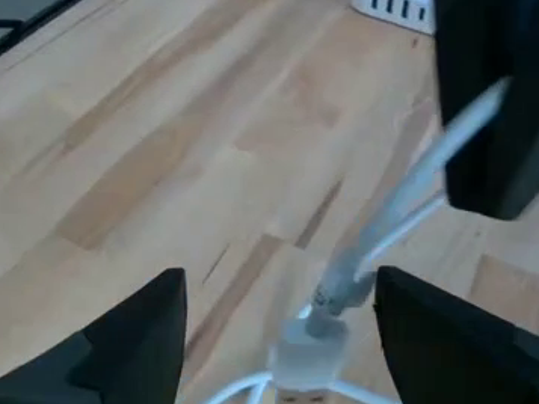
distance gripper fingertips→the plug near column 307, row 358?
1.5 centimeters
